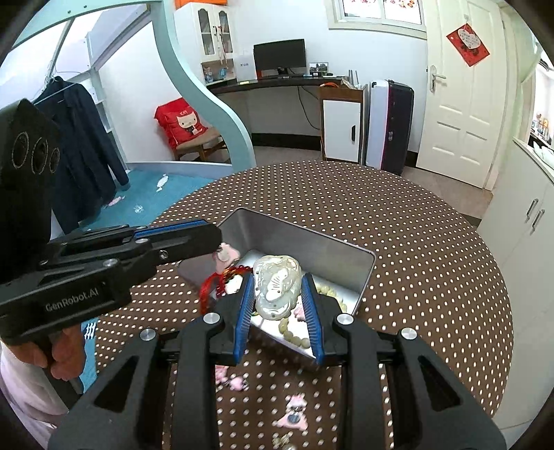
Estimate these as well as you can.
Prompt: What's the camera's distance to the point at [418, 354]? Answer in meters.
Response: 0.05 meters

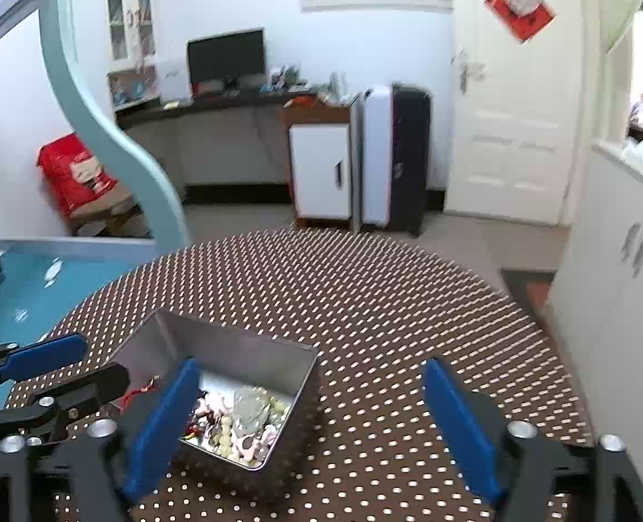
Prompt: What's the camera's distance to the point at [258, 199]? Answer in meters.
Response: 2.40 meters

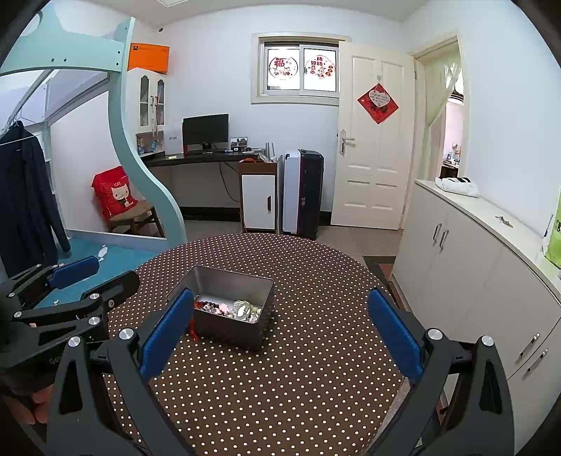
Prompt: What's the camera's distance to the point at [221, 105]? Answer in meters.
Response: 1.94 meters

